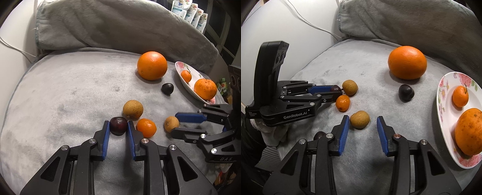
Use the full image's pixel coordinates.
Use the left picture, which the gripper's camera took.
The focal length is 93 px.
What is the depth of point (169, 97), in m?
0.17
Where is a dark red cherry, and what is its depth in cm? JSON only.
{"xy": [118, 126], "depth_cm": 11.0}
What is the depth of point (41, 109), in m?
0.11
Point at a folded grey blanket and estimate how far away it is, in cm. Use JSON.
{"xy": [120, 25], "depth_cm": 19.4}
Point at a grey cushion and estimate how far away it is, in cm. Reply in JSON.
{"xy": [67, 97], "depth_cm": 13.8}
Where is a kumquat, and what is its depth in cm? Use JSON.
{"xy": [146, 127], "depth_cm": 11.1}
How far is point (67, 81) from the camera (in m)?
0.16
